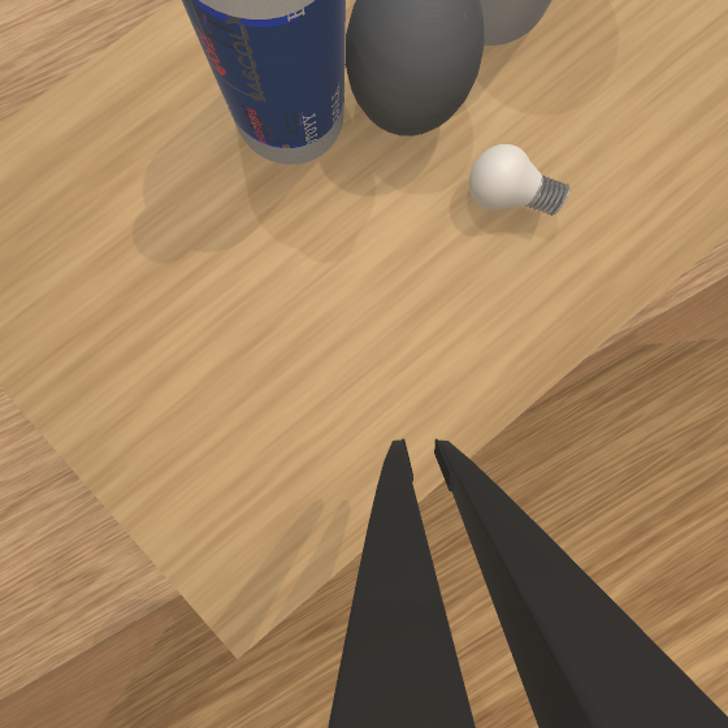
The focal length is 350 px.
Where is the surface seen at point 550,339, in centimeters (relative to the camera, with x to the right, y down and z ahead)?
(11.2, -1.4, 20.9)

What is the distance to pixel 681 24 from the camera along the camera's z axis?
0.217 m

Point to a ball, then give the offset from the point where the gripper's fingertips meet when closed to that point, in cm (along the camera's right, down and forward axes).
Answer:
(414, 60), offset (0.1, -15.9, 2.3)

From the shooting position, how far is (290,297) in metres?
0.199

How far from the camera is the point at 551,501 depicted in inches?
24.54

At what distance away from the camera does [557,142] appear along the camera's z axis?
0.211 metres

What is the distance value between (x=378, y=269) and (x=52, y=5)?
0.233 metres

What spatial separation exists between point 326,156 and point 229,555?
0.234 metres

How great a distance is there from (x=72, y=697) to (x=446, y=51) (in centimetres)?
159.0

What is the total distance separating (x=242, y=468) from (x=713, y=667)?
447 millimetres

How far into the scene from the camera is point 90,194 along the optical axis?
0.632ft

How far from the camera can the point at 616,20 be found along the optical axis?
214 mm

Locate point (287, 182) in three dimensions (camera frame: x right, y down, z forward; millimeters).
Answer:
(-44, -104, 200)

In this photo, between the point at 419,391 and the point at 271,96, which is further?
the point at 419,391

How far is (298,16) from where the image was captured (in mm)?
119

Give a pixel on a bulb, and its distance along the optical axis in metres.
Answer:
(514,182), 0.179 metres

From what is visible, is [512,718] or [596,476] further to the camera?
[596,476]

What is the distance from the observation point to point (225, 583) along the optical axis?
0.640ft

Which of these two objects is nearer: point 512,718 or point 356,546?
point 356,546
